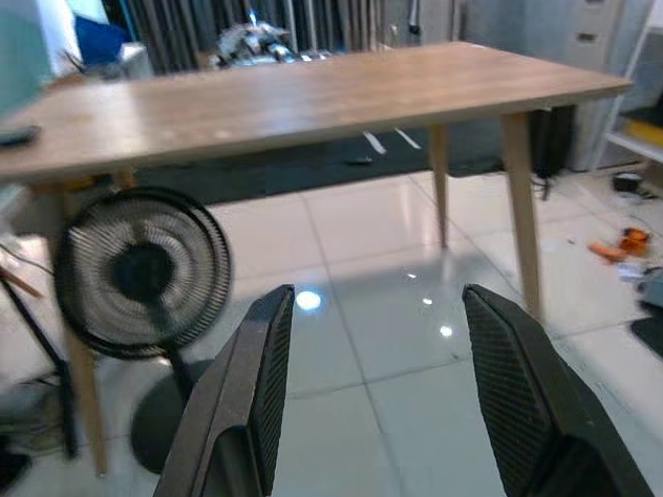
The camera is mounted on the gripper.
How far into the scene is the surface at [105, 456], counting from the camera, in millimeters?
882mm
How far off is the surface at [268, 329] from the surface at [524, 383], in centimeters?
4.9cm
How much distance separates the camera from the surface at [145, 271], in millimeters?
739mm
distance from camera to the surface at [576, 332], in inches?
43.5in
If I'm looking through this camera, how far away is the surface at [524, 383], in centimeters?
7.6cm
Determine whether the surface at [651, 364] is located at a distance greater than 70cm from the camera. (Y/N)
Y
